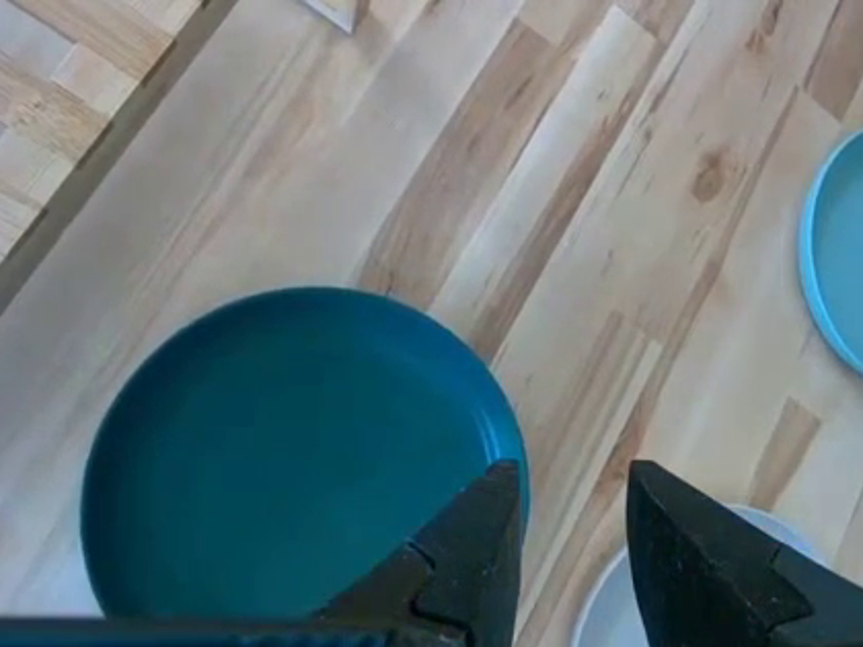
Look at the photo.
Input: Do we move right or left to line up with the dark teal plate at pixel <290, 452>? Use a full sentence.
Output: With respect to the fingers, the dark teal plate at pixel <290, 452> is located on the left.
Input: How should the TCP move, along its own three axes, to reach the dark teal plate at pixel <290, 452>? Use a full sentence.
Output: The fingertips will meet the dark teal plate at pixel <290, 452> after a gripper-frame move of 124 mm to the left, 91 mm down and 196 mm forward.
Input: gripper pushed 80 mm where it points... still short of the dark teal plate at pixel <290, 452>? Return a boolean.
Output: True
